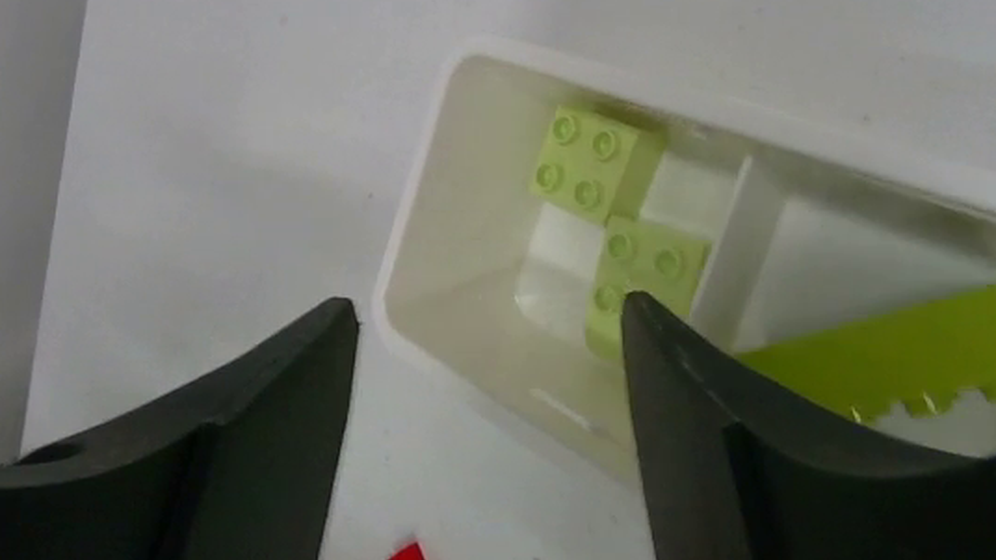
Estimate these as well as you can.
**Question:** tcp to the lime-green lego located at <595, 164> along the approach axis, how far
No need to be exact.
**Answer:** 3 inches or so.

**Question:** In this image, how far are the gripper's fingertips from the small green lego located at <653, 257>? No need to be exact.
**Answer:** 3 inches in a straight line.

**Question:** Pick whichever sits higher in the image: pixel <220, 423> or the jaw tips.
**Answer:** The jaw tips are higher in the image.

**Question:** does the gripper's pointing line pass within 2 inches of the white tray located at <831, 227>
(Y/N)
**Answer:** N.

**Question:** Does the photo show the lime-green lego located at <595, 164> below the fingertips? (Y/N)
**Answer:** N.

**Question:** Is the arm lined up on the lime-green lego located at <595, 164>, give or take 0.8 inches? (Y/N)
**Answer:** N.

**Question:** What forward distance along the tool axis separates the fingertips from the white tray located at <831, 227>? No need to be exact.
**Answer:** I'd say 2 inches.

